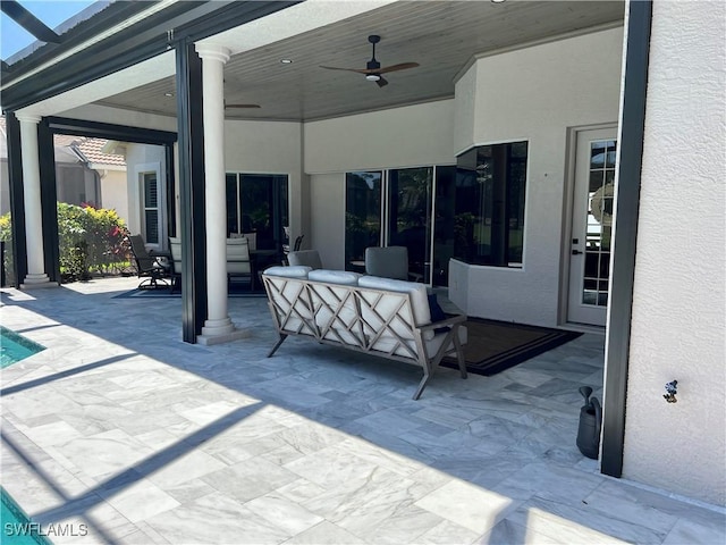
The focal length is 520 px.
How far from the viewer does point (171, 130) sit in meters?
10.8

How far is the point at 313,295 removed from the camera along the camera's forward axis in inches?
178

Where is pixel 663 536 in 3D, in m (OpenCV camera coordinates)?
(1.28, 1.12, 2.22)

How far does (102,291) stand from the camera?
369 inches

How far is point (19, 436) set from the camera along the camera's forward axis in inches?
126

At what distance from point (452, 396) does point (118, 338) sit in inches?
151

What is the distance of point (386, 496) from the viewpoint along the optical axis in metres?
2.53

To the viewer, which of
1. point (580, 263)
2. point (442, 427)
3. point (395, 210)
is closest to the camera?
point (442, 427)

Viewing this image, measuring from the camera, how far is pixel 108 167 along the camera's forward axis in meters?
15.5

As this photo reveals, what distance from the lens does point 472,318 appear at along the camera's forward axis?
699 centimetres

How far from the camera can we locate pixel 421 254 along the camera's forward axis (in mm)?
9805

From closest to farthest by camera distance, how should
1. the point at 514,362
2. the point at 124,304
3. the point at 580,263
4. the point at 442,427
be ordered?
the point at 442,427
the point at 514,362
the point at 580,263
the point at 124,304

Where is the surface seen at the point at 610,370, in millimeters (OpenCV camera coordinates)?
(1272, 504, 2672)

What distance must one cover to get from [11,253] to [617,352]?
10.5 metres

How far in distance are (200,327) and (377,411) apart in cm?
273

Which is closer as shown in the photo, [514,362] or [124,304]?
[514,362]

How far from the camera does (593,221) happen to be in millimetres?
6191

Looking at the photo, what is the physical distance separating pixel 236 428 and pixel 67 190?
1581 cm

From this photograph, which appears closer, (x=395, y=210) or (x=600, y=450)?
(x=600, y=450)

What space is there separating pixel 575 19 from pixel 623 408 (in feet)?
14.6

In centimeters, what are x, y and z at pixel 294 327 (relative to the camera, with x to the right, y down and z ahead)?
(-65, 52, 491)

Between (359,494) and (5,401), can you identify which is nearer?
(359,494)

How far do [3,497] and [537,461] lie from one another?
9.02 feet
